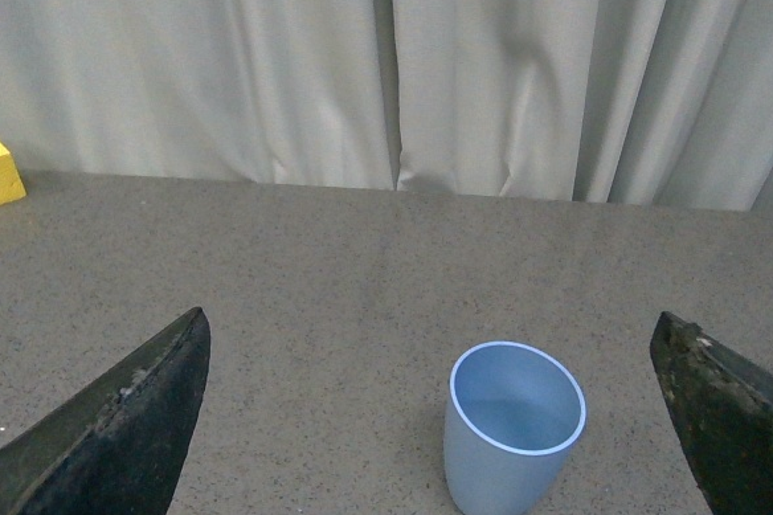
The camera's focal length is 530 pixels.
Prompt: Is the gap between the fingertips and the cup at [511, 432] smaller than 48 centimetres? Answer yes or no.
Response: Yes

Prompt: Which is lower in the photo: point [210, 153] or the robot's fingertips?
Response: The robot's fingertips

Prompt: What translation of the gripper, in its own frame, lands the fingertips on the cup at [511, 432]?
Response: 8.3 centimetres to the right, then 23.0 centimetres down, then 16.6 centimetres forward

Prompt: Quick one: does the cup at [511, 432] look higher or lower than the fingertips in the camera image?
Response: Lower

